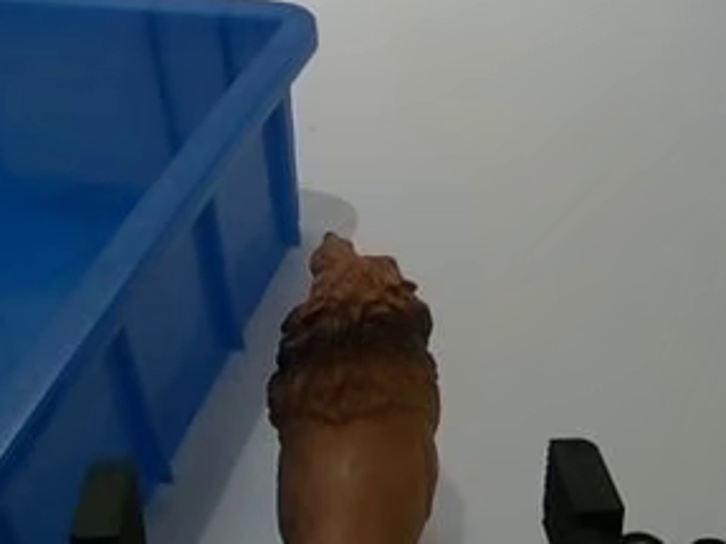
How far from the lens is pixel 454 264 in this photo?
0.306 m

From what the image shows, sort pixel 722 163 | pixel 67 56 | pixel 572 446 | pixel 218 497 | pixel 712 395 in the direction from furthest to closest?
pixel 722 163, pixel 67 56, pixel 712 395, pixel 218 497, pixel 572 446

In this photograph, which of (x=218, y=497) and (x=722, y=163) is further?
(x=722, y=163)

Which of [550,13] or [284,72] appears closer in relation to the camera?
[284,72]

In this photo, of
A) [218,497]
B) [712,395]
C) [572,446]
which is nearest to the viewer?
[572,446]

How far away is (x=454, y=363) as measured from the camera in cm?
27.4

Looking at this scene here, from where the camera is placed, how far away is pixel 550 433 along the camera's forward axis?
0.255m

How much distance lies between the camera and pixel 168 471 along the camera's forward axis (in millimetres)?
239

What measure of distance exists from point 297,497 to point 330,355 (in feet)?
0.088

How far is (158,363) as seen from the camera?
22.9 centimetres

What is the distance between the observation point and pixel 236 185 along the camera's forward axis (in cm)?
25.5

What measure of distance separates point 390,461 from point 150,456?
7.3 cm

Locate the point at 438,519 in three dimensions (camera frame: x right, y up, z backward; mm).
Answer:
(18, -58, -237)

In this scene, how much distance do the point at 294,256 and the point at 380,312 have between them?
0.395ft

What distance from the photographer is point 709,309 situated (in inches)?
11.26

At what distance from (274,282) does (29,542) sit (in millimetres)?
129

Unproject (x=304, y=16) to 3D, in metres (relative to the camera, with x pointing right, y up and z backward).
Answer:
(-0.016, 0.071, -0.273)

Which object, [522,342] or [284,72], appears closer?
[284,72]

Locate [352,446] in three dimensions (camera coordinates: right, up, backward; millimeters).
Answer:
(-2, -32, -184)

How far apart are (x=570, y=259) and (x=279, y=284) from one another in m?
0.088

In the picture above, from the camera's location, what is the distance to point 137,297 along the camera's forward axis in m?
0.211

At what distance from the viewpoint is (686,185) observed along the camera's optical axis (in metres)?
0.329

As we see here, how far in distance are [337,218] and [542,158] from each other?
3.01 inches
